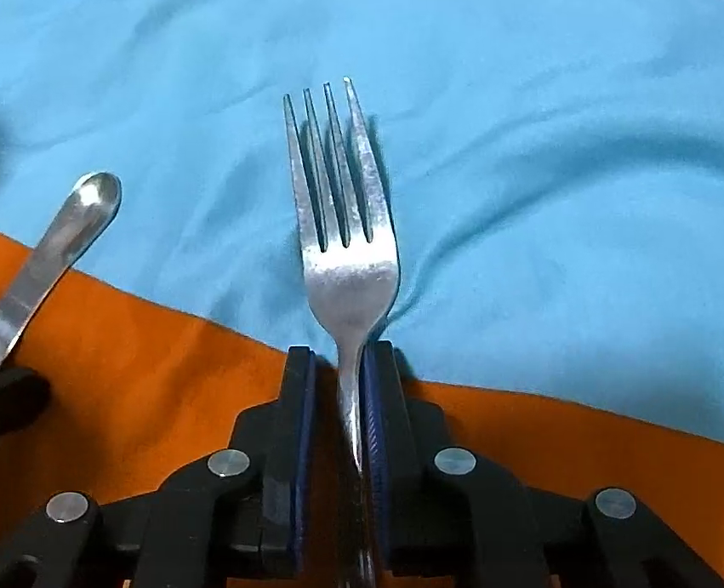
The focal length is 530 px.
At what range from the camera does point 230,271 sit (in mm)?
135

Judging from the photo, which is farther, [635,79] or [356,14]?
[356,14]

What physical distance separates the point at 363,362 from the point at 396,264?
2.6 cm

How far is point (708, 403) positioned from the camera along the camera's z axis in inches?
4.26

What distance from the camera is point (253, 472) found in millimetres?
83

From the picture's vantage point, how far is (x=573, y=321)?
0.118 m

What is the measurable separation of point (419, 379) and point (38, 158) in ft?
0.512

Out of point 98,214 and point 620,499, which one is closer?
point 620,499

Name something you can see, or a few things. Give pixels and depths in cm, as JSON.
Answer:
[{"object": "blue cloth", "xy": [549, 137], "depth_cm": 12.9}, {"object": "fork", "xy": [344, 256], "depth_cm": 13.0}]

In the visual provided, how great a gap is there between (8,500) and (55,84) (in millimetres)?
159

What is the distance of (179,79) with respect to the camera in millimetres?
164

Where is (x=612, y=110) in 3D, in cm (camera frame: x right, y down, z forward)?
(7.0, -4.9, 12.6)

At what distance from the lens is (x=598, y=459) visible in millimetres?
108

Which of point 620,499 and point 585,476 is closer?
point 620,499

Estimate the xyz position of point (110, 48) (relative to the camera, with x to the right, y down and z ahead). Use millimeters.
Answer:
(-100, -96, 174)

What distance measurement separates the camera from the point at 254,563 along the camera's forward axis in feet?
0.230

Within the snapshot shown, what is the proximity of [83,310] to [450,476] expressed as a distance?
11.2 cm

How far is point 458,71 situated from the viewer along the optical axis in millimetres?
144
